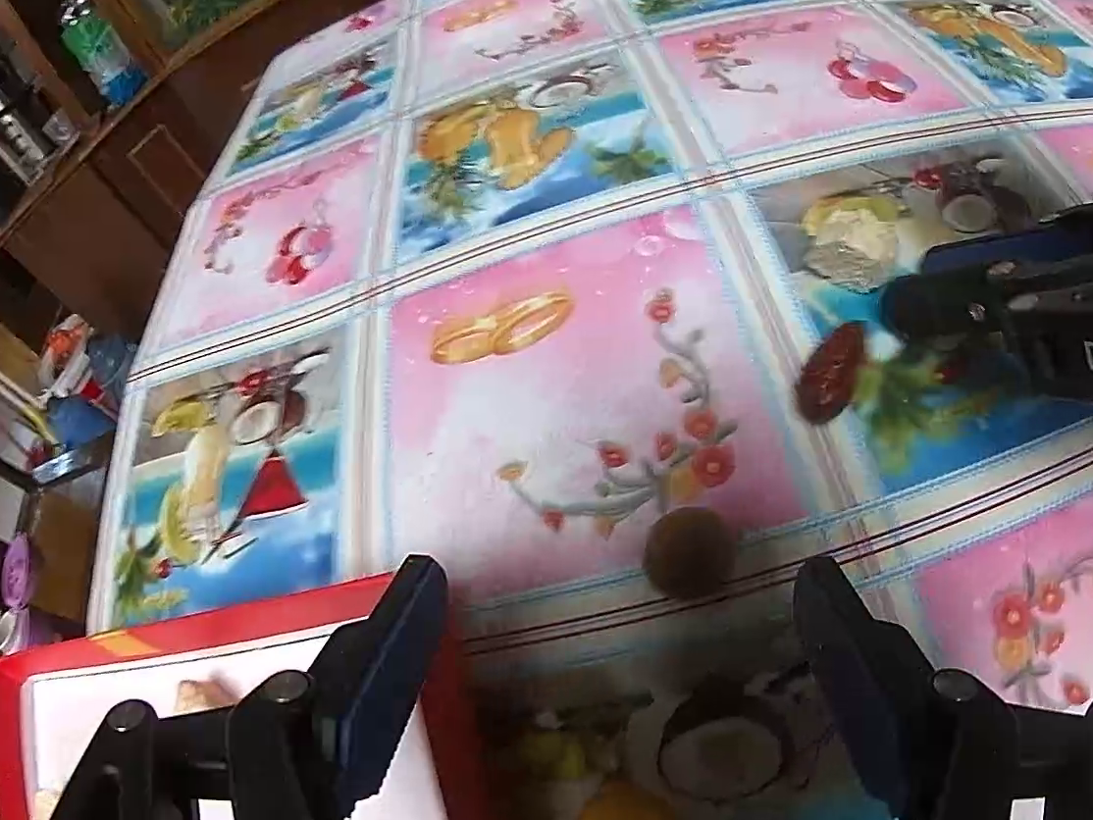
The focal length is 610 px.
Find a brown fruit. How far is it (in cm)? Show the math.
Location: (690, 551)
Opposite edges: (689, 507), (689, 599)
Size in the image = 599 - 507 = 92 px
Physical size ≈ 2.3 cm
Distance from the camera = focal length · physical size / size in the image = 610 · 2.3 / 92 = 15.2 cm
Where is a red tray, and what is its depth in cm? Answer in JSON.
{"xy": [236, 630], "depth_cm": 13.9}
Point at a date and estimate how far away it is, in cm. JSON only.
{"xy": [832, 375], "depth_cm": 17.6}
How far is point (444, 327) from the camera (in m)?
0.220
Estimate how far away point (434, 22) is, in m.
0.374
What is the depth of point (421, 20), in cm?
37.9
